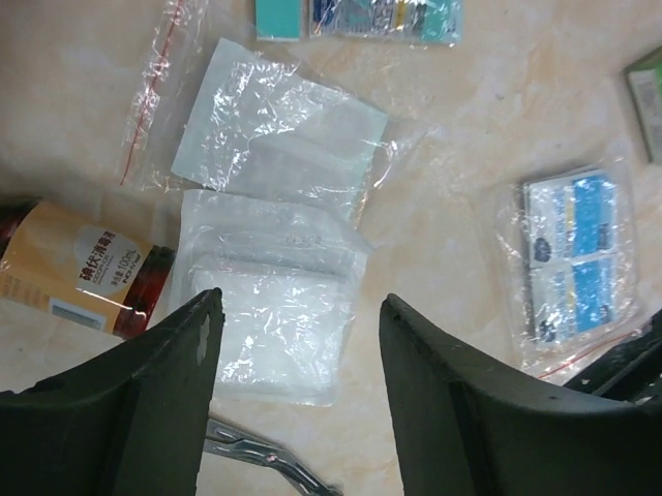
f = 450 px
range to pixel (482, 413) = 0.07 m
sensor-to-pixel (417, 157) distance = 0.23 m
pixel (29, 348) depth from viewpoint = 0.21 m
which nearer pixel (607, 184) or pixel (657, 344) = Pixel (607, 184)
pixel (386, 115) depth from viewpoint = 0.23 m
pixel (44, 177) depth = 0.19 m
